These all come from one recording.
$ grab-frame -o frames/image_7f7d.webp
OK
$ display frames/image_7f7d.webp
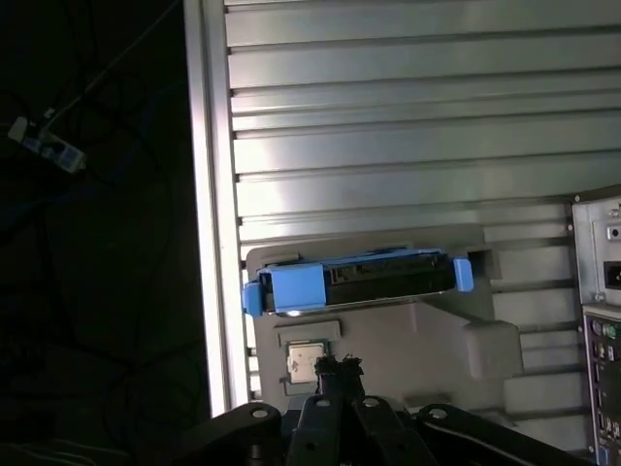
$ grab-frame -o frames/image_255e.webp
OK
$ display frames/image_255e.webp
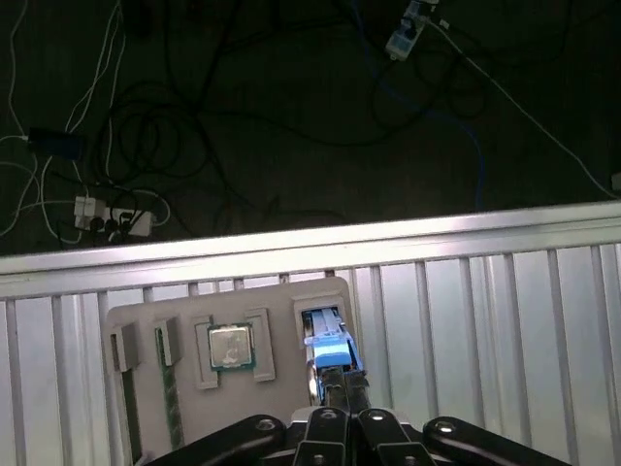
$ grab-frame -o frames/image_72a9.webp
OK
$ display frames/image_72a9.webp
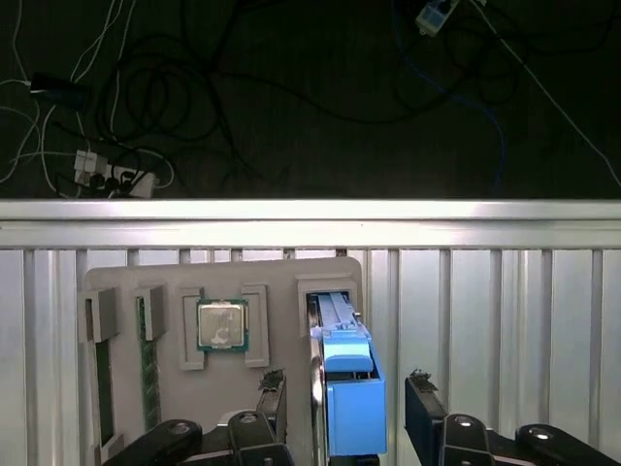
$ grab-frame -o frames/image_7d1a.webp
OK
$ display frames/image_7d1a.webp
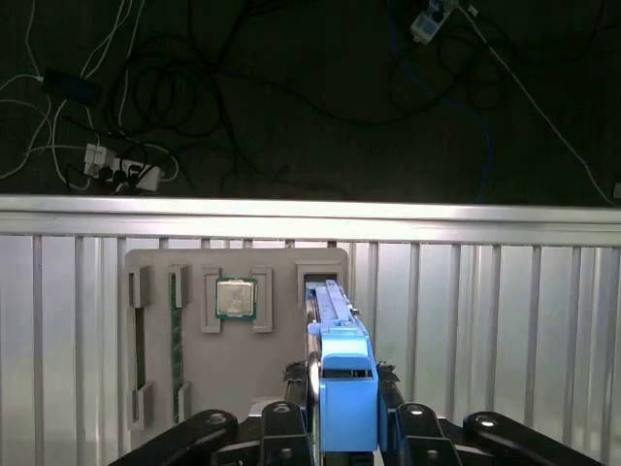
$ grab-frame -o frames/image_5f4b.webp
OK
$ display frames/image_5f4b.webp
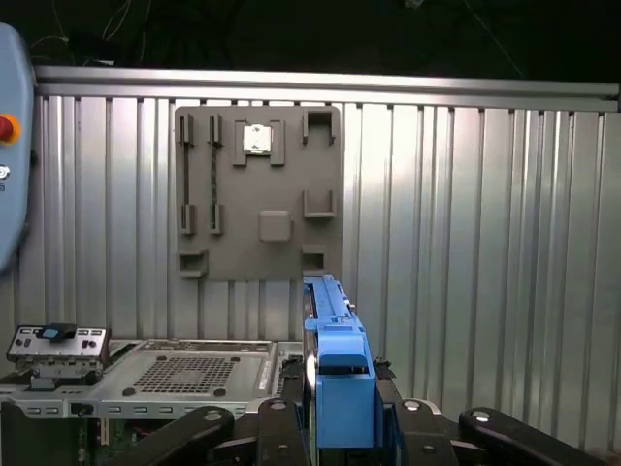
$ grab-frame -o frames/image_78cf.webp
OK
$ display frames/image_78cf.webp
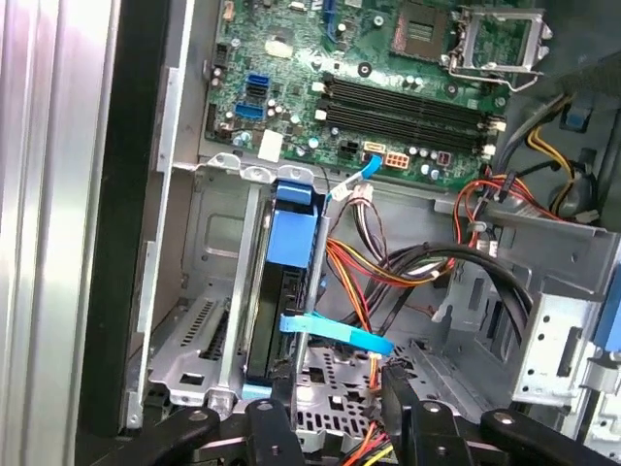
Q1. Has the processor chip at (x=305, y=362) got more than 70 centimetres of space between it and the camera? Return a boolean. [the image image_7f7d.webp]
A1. false

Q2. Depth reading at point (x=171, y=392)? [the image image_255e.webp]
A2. 31 centimetres

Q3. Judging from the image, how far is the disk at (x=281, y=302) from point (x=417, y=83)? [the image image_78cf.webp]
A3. 22 centimetres

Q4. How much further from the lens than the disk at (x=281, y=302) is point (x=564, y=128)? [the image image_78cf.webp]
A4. 14 centimetres

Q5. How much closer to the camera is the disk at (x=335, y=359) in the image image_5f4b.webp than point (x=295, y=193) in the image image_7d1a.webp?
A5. 100 centimetres

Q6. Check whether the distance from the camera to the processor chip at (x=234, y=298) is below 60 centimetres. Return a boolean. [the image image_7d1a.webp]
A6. true

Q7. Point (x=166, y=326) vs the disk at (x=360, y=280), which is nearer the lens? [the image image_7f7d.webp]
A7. the disk at (x=360, y=280)

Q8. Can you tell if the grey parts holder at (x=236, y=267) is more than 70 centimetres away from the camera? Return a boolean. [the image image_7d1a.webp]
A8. false

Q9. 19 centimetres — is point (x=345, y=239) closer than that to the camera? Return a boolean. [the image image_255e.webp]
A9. false

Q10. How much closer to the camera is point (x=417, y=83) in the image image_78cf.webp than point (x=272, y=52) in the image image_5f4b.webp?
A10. 93 centimetres

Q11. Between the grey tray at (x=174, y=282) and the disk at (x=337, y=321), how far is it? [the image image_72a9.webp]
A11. 15 centimetres

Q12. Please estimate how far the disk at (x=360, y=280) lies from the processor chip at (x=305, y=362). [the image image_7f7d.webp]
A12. 16 centimetres

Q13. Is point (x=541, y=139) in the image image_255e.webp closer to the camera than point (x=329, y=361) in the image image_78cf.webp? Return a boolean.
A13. false

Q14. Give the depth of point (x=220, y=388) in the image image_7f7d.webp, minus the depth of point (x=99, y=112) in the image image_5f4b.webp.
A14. -13 centimetres

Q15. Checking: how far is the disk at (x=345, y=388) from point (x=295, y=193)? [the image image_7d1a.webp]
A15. 103 centimetres

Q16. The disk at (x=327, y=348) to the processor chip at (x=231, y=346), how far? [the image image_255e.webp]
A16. 16 centimetres

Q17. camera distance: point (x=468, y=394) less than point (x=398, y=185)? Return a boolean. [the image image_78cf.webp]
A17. true

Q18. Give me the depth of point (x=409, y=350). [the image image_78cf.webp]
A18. 36 centimetres

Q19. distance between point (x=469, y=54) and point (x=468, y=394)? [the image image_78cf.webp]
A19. 27 centimetres

